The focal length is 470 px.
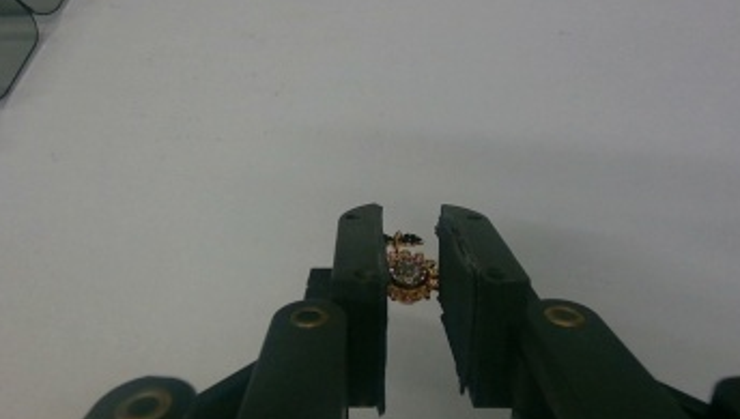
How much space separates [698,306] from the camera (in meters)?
0.12

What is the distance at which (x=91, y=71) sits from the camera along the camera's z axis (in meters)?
0.23

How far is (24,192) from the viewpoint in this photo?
21.2cm

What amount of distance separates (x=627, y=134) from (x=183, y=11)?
0.686 ft

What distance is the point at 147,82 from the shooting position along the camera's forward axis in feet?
0.72

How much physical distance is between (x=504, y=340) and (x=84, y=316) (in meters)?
0.16

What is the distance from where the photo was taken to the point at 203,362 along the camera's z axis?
0.15 meters

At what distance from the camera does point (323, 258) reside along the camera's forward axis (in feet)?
0.52

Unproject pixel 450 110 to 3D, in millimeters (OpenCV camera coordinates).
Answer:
(29, -36, 169)

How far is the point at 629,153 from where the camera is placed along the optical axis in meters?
0.14

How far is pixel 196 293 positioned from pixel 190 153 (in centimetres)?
6.2

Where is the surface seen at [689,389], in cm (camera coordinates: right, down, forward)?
(8.0, 4.5, 11.6)

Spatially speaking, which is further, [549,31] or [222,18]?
[222,18]

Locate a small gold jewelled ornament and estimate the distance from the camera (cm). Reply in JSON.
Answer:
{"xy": [409, 271], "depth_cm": 10.1}

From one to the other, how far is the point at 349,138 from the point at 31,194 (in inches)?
5.95

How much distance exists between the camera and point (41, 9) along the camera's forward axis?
0.860ft

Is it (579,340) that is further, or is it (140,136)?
(140,136)
